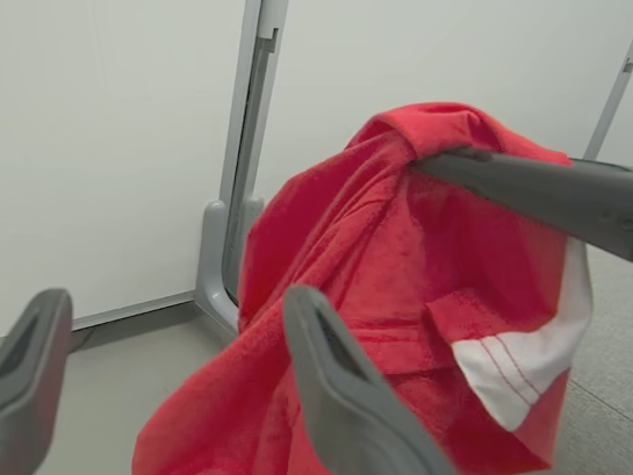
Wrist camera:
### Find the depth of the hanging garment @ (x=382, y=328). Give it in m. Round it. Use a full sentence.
In camera coordinates, the hanging garment @ (x=382, y=328) has a depth of 0.21 metres.

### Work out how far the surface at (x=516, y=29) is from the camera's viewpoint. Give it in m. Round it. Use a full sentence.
Along the camera's viewing axis, the surface at (x=516, y=29) is 1.20 metres out.

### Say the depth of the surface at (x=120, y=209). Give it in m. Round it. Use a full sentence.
Relative to the camera, the surface at (x=120, y=209) sits at a depth of 0.78 metres.

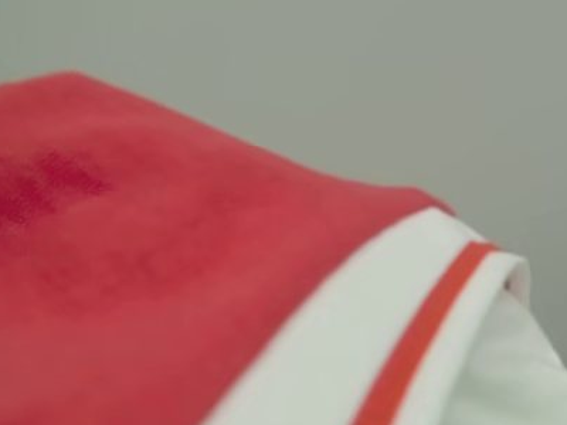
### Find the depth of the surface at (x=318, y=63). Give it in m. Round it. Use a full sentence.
In camera coordinates, the surface at (x=318, y=63) has a depth of 0.67 metres.

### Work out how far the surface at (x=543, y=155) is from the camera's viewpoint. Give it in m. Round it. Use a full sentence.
Along the camera's viewing axis, the surface at (x=543, y=155) is 0.63 metres out.

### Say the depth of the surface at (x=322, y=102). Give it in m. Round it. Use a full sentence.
Relative to the camera, the surface at (x=322, y=102) sits at a depth of 0.68 metres.

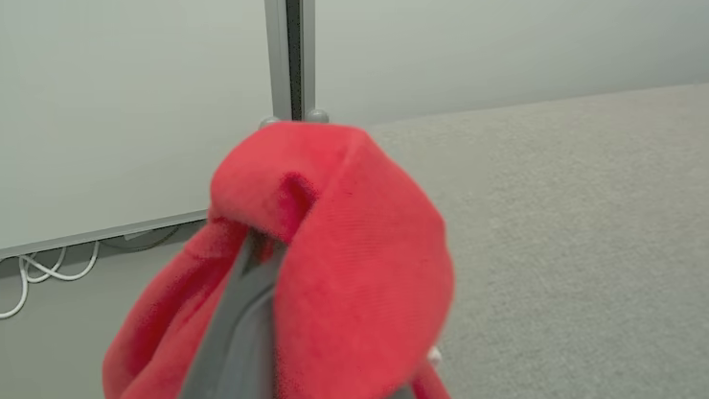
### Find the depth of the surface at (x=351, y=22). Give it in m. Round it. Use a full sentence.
In camera coordinates, the surface at (x=351, y=22) has a depth of 0.71 metres.

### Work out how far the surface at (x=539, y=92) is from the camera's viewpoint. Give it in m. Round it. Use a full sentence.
Along the camera's viewing axis, the surface at (x=539, y=92) is 0.91 metres out.

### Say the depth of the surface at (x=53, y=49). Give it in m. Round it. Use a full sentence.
Relative to the camera, the surface at (x=53, y=49) sits at a depth of 0.58 metres.

